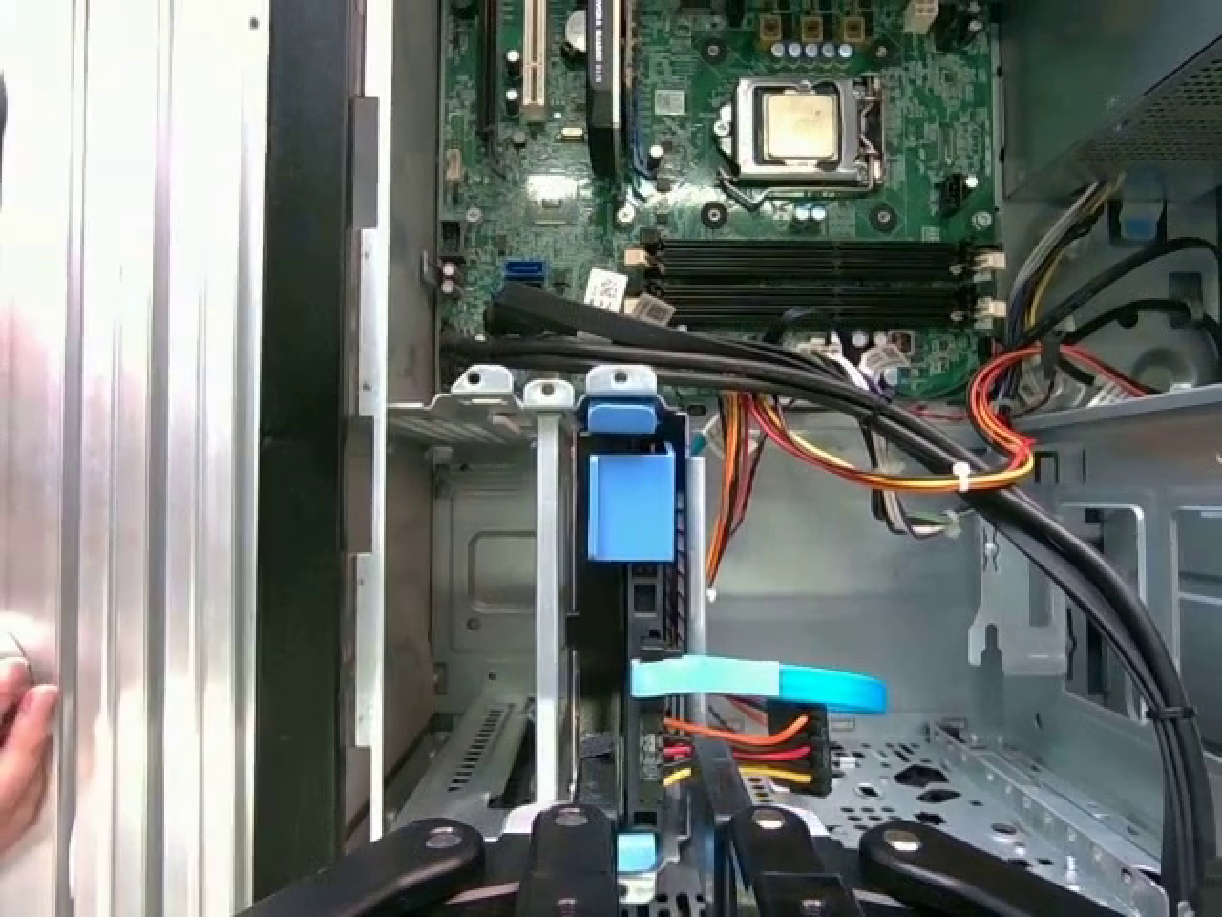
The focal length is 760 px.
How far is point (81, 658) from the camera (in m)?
0.34
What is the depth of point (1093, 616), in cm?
22.0
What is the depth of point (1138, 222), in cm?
33.9
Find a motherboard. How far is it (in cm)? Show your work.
Location: (760, 167)
Endpoints: (442, 198), (993, 198)
Apparent size = 993 − 442 = 551 px
Actual size ≈ 24.4 cm
Distance = focal length × actual size ÷ apparent size = 760 × 24.4 ÷ 551 = 33.7 cm
